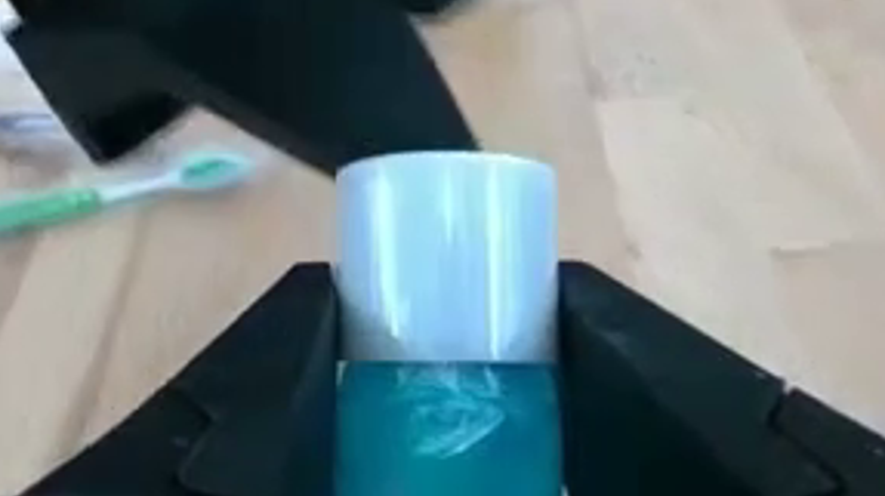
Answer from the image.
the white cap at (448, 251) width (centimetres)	2
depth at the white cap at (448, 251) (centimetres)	9
